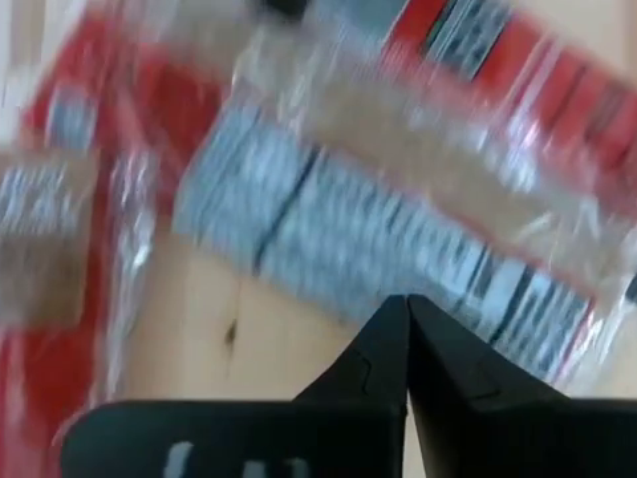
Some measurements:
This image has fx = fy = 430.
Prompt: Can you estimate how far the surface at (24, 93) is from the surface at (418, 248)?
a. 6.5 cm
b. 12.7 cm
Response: b.

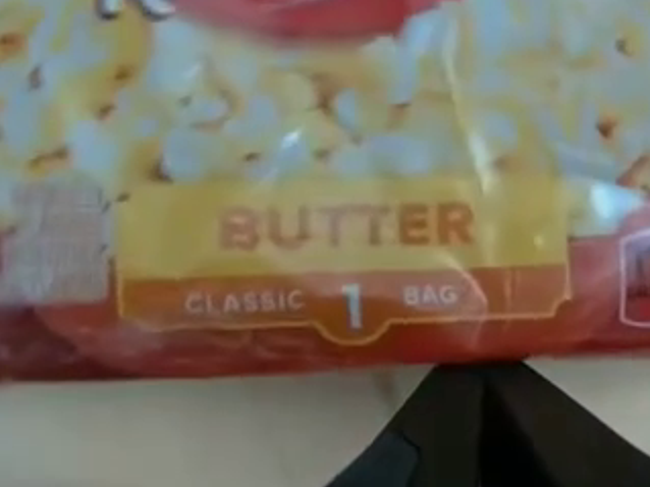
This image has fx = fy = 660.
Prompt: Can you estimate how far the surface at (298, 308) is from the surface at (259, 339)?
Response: 0.7 cm

